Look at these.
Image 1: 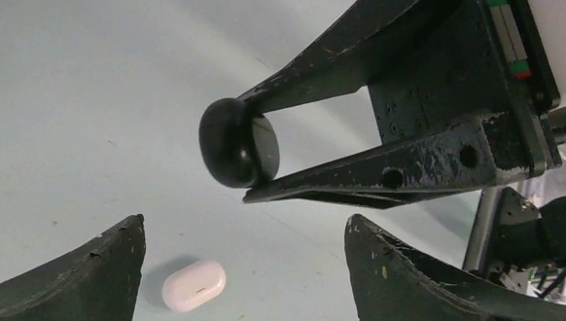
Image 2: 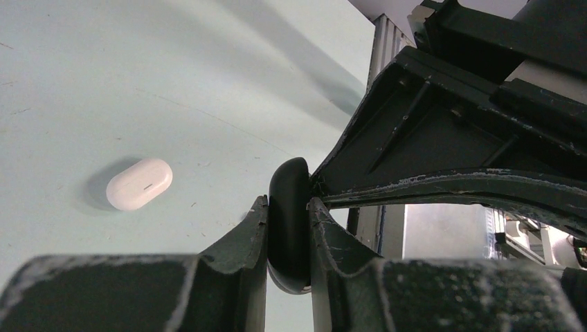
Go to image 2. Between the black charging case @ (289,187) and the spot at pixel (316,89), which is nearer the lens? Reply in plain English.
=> The black charging case @ (289,187), I think.
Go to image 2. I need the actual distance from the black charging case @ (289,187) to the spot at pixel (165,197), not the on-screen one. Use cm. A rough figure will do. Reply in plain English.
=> About 24 cm.
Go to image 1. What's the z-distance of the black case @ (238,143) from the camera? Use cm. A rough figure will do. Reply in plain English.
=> Its depth is about 17 cm.
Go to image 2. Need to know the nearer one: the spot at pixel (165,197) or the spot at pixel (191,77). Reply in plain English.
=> It's the spot at pixel (165,197).
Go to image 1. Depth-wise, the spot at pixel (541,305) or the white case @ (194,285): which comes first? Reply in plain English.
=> the spot at pixel (541,305)
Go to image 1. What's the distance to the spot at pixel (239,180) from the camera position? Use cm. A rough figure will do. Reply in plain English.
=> It's about 18 cm away.
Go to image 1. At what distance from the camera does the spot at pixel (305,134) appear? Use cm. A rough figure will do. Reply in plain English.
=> Maybe 57 cm.
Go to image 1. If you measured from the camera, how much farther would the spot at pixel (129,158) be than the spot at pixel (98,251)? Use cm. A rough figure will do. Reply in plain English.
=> Depth difference is 35 cm.
